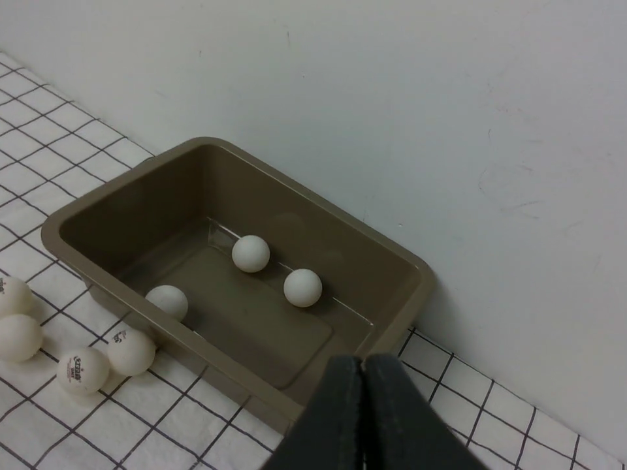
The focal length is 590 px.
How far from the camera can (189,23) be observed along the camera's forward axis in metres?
0.611

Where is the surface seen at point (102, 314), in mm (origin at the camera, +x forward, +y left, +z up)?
(569, 197, -75)

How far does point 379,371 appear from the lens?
0.341 ft

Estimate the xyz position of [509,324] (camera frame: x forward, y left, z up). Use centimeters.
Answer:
(56.4, -19.0, -8.6)

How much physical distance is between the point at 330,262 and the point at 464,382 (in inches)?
7.28

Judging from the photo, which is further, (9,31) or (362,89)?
(9,31)

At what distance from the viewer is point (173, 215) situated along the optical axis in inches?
25.52

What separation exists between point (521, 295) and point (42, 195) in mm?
514

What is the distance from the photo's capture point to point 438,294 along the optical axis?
59.8 cm

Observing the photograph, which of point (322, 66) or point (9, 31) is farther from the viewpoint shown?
point (9, 31)

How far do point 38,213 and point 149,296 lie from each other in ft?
0.616

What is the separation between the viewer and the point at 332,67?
0.536 m

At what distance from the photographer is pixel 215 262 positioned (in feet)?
2.106

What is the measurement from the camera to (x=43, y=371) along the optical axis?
1.696 ft

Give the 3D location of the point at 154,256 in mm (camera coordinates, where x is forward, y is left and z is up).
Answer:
(633, 167, -22)

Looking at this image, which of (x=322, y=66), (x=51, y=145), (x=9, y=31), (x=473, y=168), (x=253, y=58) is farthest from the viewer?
(x=9, y=31)

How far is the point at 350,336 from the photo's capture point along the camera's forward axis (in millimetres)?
605

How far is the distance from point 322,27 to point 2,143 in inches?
16.70

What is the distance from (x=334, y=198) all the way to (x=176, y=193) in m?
0.168

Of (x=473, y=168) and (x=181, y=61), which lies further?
(x=181, y=61)

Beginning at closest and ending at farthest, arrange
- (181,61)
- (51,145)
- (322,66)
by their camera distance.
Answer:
(322,66) → (181,61) → (51,145)

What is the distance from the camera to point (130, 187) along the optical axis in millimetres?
581

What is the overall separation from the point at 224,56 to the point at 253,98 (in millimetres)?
49
